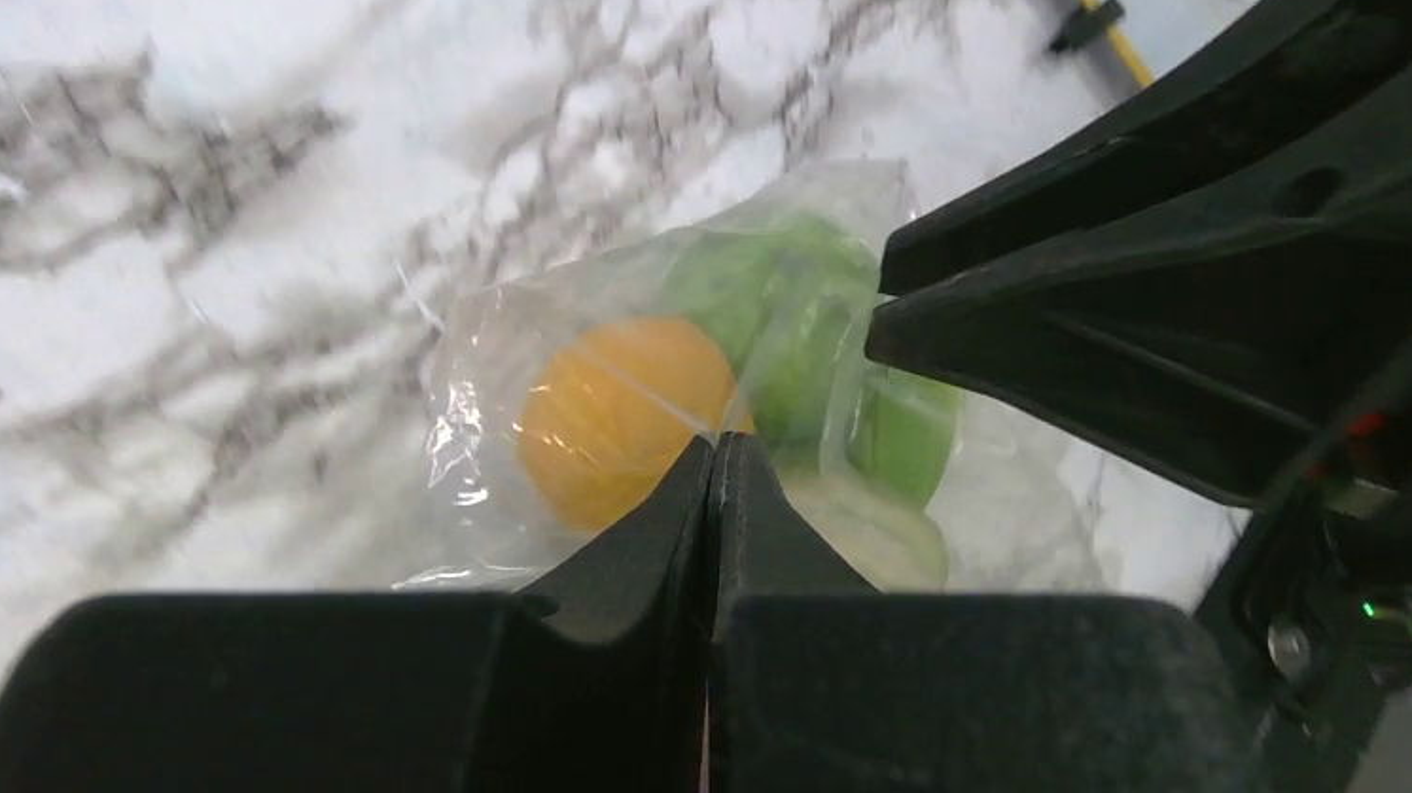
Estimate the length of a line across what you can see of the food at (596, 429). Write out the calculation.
Actual span ≈ 5.7 cm
Edge pixels: (530, 474), (718, 347)
Span in pixels = √((718 - 530)² + (474 - 347)²) = 227 px
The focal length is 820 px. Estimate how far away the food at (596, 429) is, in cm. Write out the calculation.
Distance from the camera = focal length × actual span / span in pixels = 820 × 5.7 / 227 = 20.6 cm
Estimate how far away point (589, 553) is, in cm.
9.1
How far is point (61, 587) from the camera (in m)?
0.211
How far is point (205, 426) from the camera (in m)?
0.233
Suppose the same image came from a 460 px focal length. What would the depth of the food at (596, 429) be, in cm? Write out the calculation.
Distance from the camera = focal length × actual span / span in pixels = 460 × 5.7 / 227 = 11.6 cm
